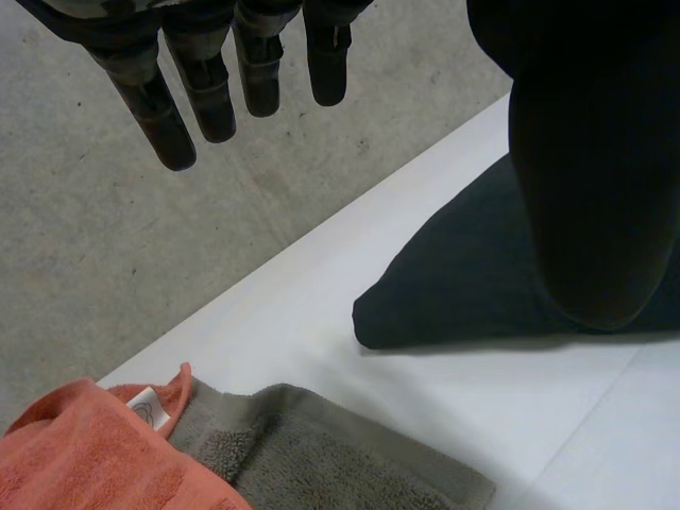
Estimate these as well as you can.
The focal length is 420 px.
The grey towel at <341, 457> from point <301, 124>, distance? Close to 56.4 cm.
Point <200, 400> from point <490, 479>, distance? Close to 25.1 cm.
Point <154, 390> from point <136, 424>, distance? Close to 4.0 cm.
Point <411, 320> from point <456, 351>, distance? Close to 3.6 cm.
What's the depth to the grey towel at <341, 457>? 22.3 cm or so.
